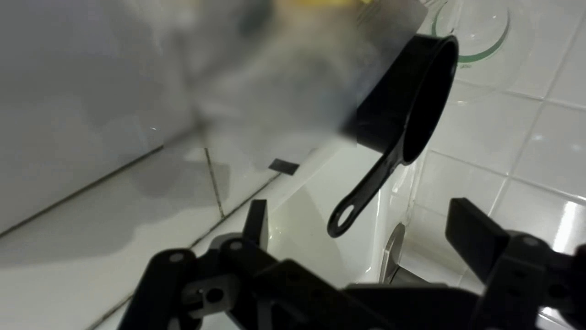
[INFO] excess range of the spot at x=485, y=192 relative to the spot at x=406, y=162: 27.8 cm.
[INFO] distance camera to the spot at x=386, y=118: 17.7 cm.
[INFO] the spot at x=452, y=17 depth beyond the spot at x=485, y=250: 23.9 cm.
